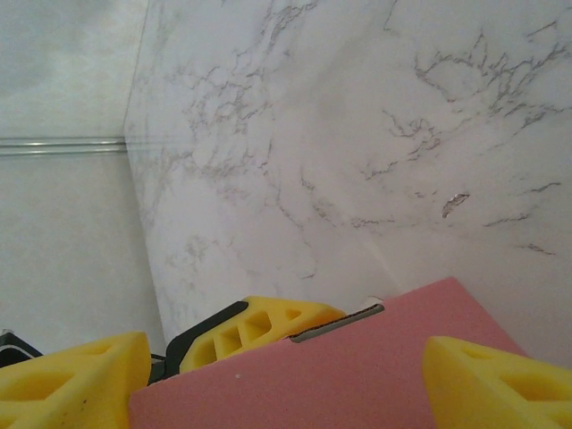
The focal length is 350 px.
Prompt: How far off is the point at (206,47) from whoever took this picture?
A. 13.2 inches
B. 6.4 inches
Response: A

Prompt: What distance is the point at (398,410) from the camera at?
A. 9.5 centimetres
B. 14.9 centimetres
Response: A

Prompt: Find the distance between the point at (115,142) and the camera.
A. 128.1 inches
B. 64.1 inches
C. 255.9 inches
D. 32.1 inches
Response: D

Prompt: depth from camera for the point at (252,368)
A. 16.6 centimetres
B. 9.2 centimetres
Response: B

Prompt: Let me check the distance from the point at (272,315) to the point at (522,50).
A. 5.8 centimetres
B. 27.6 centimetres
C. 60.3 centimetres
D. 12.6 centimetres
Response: D

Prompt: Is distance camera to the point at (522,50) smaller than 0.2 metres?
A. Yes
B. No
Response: A

